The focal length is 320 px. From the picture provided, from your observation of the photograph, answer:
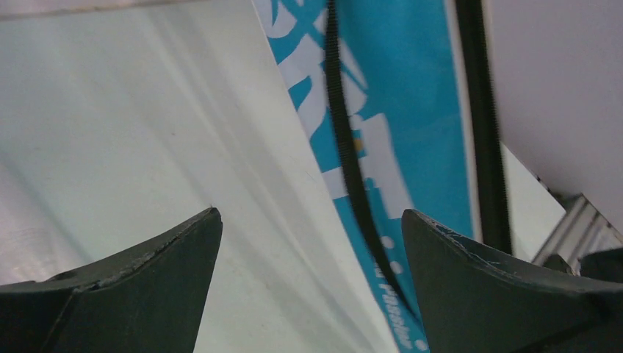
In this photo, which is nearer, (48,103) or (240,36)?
(48,103)

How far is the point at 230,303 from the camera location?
0.35 m

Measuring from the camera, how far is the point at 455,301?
3.60 inches

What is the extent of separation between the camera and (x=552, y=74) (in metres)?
0.62

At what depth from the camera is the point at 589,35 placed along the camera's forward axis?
1.840 ft

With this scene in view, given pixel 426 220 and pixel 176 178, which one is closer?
pixel 426 220

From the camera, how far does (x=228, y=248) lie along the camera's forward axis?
374 mm

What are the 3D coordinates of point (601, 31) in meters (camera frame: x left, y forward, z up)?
(-0.502, 0.548, 0.255)

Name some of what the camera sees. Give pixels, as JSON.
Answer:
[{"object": "bag", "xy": [412, 110]}]

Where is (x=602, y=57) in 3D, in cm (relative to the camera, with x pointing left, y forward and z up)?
(-51.6, 56.1, 21.4)

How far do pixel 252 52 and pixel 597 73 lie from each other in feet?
2.06

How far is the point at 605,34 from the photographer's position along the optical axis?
0.55 metres

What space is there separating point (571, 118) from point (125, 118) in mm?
796

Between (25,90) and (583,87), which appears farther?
(583,87)

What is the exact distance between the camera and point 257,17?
0.60m

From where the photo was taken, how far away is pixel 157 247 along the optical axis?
0.10 m

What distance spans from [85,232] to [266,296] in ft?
0.67

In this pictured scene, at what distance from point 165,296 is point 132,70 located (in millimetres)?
457
